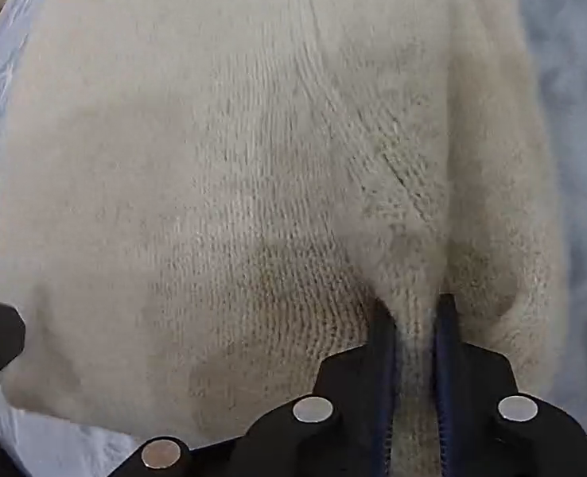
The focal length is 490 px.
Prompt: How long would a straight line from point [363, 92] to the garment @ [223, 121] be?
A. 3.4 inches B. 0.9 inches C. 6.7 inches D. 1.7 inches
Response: D

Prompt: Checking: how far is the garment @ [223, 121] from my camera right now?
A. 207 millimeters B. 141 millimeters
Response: B

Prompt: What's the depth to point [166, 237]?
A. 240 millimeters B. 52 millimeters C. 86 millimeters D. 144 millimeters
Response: D

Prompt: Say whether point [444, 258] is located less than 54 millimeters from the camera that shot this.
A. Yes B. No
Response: B

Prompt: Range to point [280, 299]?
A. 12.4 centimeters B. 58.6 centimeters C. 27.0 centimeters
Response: A

